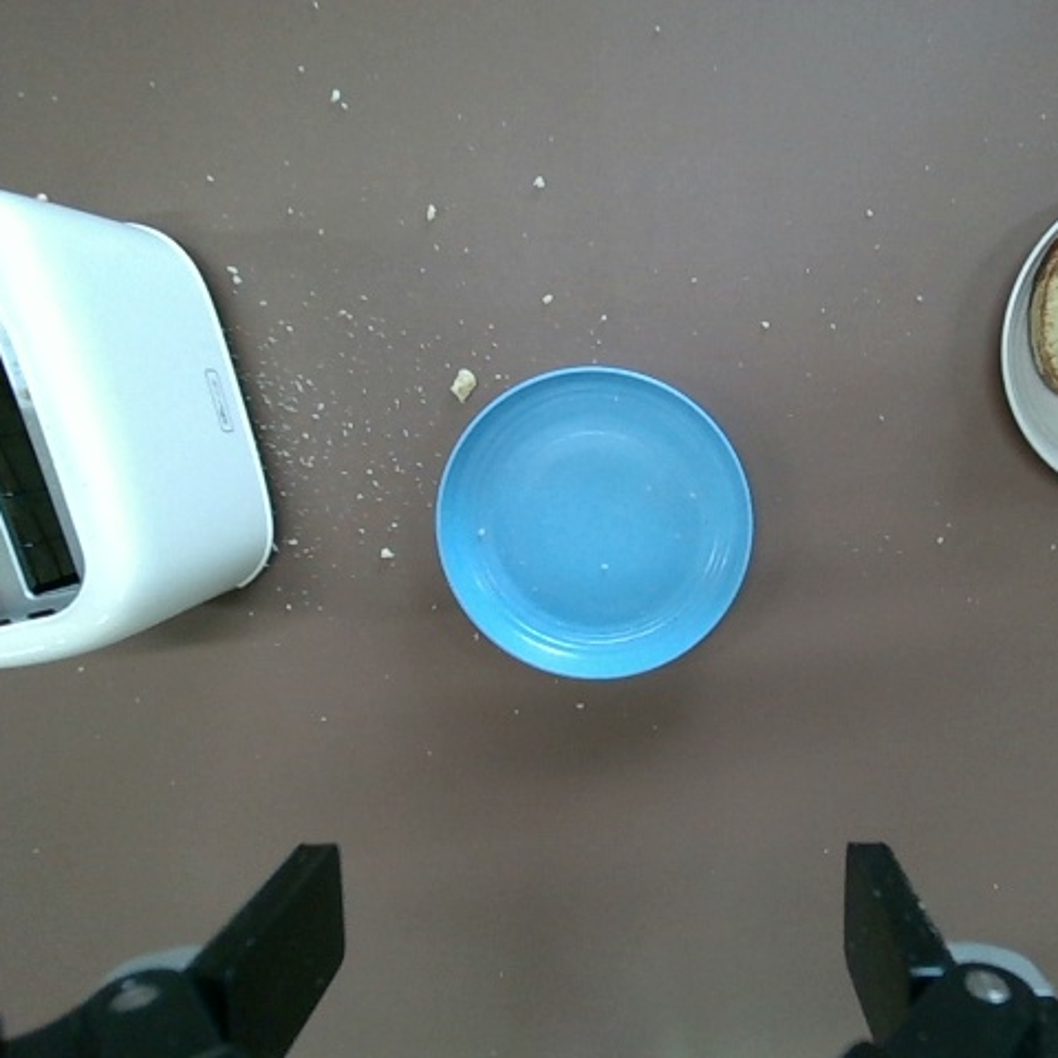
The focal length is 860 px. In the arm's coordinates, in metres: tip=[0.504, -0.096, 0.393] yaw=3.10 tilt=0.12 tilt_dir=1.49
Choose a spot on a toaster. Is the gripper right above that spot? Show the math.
Toaster: pixel (98, 441)
Going straight down, the gripper lands at: (637, 505)
Offset right in the picture ≈ -0.249 m
Offset up in the picture ≈ 0.062 m
Picture right, in the arm's axes = (cos(yaw), sin(yaw)) = (cos(3.10), sin(3.10)) = (-0.999, 0.042)
Picture up, in the arm's axes = (-sin(yaw), cos(yaw)) = (-0.042, -0.999)
Move = offset right × picture right + offset up × picture up = -0.249 × (-0.999, 0.042) + 0.062 × (-0.042, -0.999) = (0.246, -0.072) m
Goal = tip + move = (0.504, -0.096) + (0.246, -0.072) = (0.750, -0.168) m
Length of the move = √(0.246² + (-0.072)²) = 0.256 m
Lined up (within 0.02 m)? 0.256 ≥ 0.02, so no
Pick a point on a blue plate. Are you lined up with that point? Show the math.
Blue plate: pixel (591, 497)
Going straight down, the gripper lands at: (637, 505)
Offset right in the picture ≈ -0.029 m
Offset up in the picture ≈ 0.007 m
Picture right, in the arm's axes = (cos(yaw), sin(yaw)) = (cos(3.10), sin(3.10)) = (-0.999, 0.042)
Picture up, in the arm's axes = (-sin(yaw), cos(yaw)) = (-0.042, -0.999)
Move = offset right × picture right + offset up × picture up = -0.029 × (-0.999, 0.042) + 0.007 × (-0.042, -0.999) = (0.029, -0.008) m
Goal = tip + move = (0.504, -0.096) + (0.029, -0.008) = (0.533, -0.104) m
Length of the move = √(0.029² + (-0.008)²) = 0.030 m
Lined up (within 0.02 m)? 0.030 ≥ 0.02, so no
